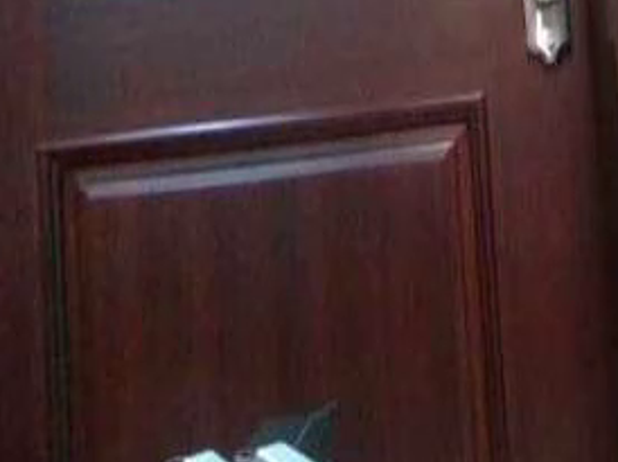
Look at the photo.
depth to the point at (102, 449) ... 768 millimeters
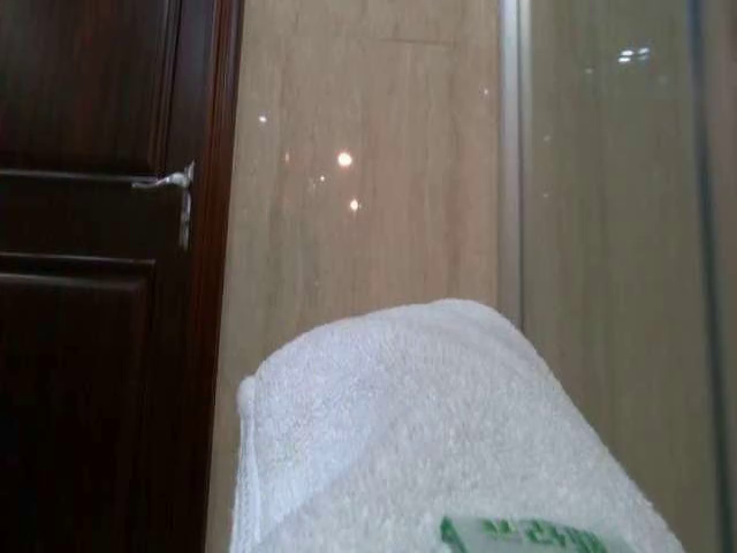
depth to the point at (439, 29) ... 715 millimeters
